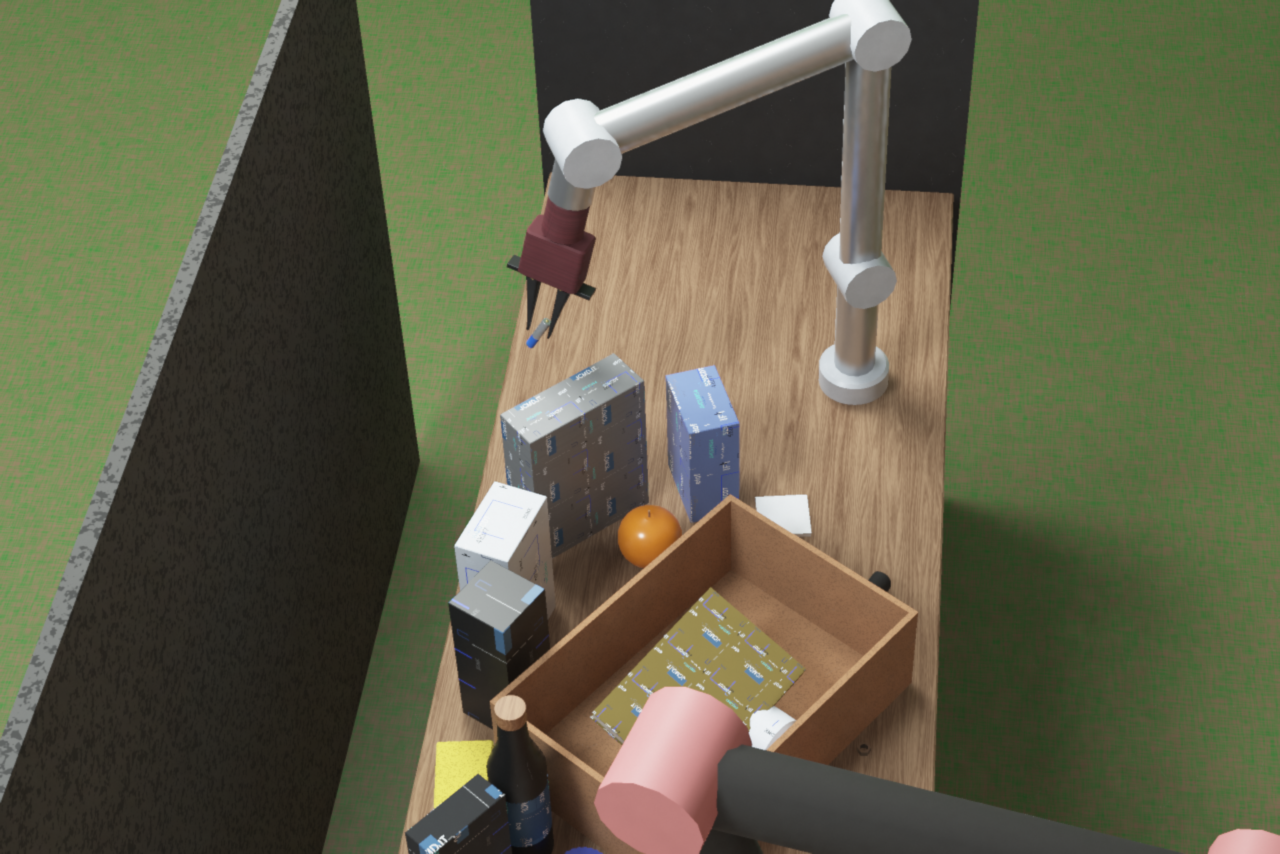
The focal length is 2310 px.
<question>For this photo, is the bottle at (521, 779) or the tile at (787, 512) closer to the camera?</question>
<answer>The bottle is in front.</answer>
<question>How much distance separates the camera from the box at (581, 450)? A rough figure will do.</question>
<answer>The camera is 257 centimeters from the box at (581, 450).</answer>
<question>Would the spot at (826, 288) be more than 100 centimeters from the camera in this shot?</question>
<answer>yes</answer>
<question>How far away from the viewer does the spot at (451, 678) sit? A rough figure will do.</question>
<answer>Approximately 254 centimeters.</answer>
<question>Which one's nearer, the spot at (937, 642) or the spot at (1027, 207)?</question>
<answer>The spot at (937, 642) is nearer.</answer>
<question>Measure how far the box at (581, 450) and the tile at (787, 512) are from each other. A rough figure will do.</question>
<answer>About 28 centimeters, straight-line.</answer>
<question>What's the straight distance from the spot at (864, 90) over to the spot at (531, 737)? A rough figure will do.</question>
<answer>Around 78 centimeters.</answer>
